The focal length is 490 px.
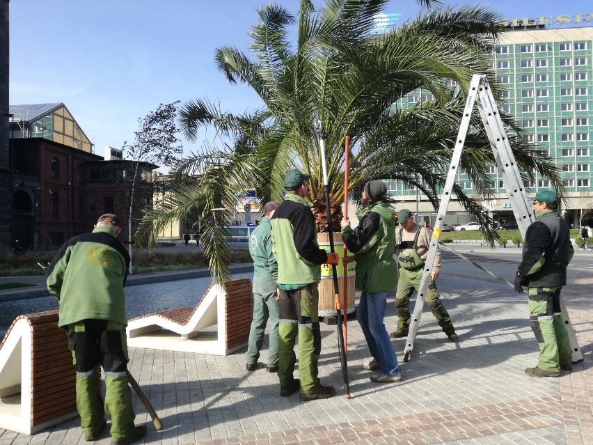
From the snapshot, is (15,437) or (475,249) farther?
(475,249)

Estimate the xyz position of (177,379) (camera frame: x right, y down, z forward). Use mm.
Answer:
(-1264, 1658, 5148)

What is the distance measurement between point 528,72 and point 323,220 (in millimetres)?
72686

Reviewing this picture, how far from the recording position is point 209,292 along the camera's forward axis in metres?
6.06

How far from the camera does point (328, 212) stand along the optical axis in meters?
4.52

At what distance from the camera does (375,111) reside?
29.3 ft

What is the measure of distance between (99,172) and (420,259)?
41.1m

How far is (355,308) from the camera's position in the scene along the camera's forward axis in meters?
9.06

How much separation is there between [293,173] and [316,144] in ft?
12.5

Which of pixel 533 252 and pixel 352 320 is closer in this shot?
pixel 533 252

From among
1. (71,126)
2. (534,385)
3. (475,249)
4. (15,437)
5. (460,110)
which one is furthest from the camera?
(71,126)

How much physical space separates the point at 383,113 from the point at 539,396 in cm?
609

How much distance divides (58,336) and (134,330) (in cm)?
271

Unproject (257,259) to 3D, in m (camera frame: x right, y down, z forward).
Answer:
(-0.46, 0.43, 5.69)

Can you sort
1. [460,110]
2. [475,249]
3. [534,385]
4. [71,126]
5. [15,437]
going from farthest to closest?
1. [71,126]
2. [475,249]
3. [460,110]
4. [534,385]
5. [15,437]

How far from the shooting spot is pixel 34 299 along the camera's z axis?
1193cm

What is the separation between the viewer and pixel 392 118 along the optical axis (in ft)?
28.2

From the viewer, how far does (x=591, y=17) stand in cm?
6981

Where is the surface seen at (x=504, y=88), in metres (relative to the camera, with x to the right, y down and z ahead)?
(3.10, -2.00, 7.23)

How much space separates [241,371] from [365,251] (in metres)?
1.95

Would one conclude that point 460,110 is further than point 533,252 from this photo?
Yes

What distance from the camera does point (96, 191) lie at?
4259 centimetres

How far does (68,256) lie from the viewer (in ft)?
12.1
